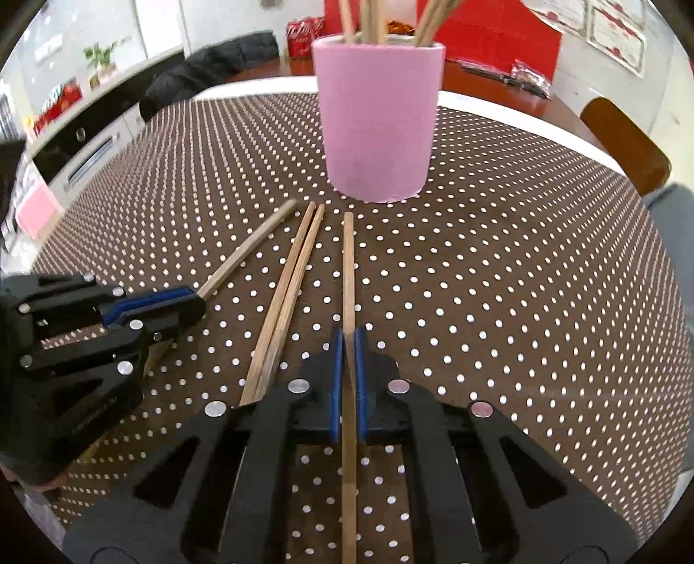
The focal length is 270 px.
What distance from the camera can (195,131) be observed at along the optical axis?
0.934ft

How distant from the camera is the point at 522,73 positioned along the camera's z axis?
1.433ft

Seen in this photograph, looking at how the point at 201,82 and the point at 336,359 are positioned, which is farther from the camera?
the point at 201,82

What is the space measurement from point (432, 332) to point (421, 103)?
12.7 centimetres

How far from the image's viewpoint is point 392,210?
17.8cm

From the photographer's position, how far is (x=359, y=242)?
6.44 inches

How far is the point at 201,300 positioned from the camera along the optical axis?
13.4 cm

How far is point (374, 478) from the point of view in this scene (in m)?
0.090

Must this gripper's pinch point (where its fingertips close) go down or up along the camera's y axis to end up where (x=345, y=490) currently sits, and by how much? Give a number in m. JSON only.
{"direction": "down", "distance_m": 0.060}

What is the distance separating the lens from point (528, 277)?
0.470ft

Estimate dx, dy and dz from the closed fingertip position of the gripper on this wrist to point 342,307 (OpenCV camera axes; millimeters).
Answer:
(-4, -16, 10)

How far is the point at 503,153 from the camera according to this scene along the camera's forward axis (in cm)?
22.4

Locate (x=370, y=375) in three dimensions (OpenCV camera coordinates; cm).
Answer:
(0.8, 3.7, 8.7)

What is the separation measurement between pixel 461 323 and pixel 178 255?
0.193m

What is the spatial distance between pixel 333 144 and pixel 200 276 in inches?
4.83

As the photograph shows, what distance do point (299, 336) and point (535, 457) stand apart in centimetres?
11.6

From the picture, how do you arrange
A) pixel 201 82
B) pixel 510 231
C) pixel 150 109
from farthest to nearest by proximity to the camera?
pixel 201 82 > pixel 150 109 > pixel 510 231

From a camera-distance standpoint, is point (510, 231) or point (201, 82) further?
point (201, 82)

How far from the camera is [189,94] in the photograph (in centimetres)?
45.5

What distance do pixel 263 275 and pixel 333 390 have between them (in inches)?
3.67

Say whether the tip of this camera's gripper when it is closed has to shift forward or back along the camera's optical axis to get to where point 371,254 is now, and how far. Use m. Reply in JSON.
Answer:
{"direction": "forward", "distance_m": 0.029}

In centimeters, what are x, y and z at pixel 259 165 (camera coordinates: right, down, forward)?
(-7.9, -9.1, 21.8)

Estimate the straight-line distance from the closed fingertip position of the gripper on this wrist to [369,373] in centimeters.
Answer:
4.2

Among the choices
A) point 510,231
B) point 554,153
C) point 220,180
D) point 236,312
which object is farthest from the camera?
point 554,153

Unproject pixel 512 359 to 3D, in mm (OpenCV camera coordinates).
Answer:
(87, 48, 116)

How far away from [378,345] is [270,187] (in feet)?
0.476

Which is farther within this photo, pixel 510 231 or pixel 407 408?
pixel 510 231
